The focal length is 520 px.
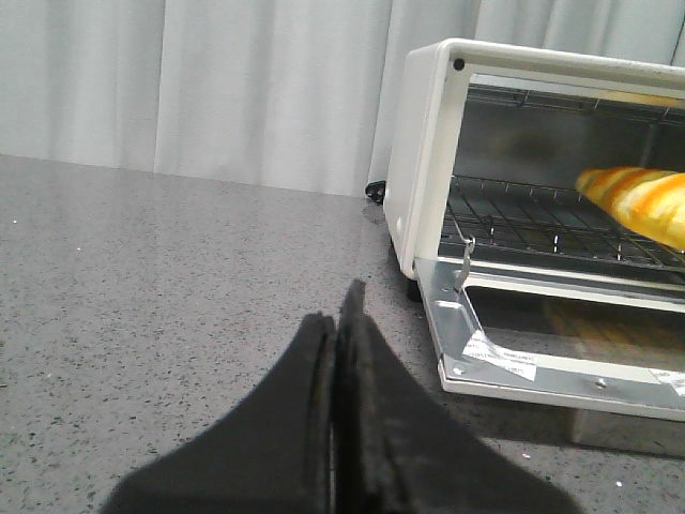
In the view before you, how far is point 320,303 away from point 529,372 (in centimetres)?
17.6

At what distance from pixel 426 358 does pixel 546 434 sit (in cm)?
8.7

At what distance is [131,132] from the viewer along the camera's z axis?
748 millimetres

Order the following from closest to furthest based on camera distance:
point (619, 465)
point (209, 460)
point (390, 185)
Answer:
point (209, 460)
point (619, 465)
point (390, 185)

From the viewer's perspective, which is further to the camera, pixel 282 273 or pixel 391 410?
pixel 282 273

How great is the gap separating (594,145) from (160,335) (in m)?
0.474

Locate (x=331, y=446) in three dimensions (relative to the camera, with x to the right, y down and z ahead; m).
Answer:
(-0.002, 0.038, 0.094)

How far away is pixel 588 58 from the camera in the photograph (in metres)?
0.352

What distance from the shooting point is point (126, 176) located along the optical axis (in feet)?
2.394

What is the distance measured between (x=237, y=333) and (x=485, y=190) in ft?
1.160

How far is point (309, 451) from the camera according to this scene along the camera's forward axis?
0.066m

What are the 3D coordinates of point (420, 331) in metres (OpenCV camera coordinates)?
(0.056, 0.071, 0.382)

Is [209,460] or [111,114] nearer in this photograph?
[209,460]

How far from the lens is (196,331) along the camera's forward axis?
0.344 m

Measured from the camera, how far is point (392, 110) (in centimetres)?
75.3

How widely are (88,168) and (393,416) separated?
0.770 m

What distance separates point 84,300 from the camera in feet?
1.206

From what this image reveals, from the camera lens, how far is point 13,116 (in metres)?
0.738

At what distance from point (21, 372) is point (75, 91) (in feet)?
1.834

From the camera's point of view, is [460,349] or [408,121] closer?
[460,349]

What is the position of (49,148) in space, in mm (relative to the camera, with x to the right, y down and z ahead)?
(-418, -121, 753)

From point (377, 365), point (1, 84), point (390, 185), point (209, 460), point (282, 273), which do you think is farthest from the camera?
point (1, 84)

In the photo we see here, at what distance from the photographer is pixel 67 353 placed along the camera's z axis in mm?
302
